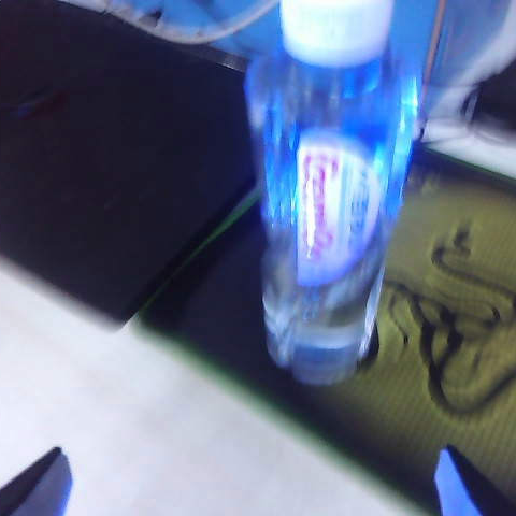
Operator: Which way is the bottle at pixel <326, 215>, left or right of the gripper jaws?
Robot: right
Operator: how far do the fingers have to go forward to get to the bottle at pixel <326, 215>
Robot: approx. 8.8 centimetres
